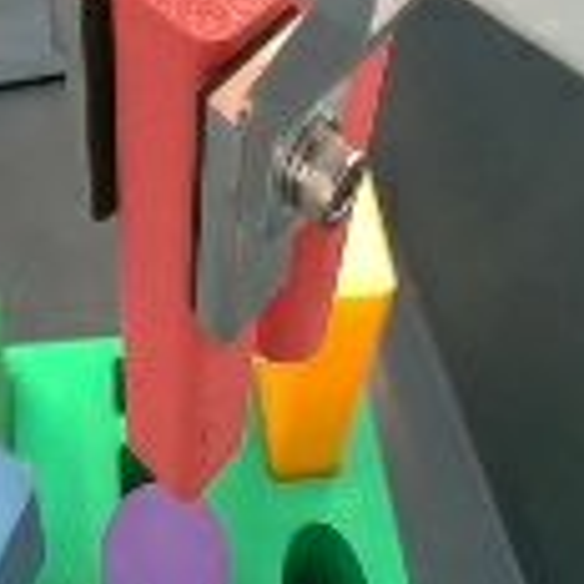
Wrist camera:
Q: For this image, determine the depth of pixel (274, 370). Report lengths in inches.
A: Close to 13.7in.
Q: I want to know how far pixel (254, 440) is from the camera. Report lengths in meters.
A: 0.376m, roughly.
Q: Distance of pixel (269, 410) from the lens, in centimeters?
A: The depth is 36.0cm.
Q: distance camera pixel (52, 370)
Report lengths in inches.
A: Approximately 14.8in.
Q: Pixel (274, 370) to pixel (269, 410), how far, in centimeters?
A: I'd say 2.0cm.
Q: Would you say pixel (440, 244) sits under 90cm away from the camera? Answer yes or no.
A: Yes
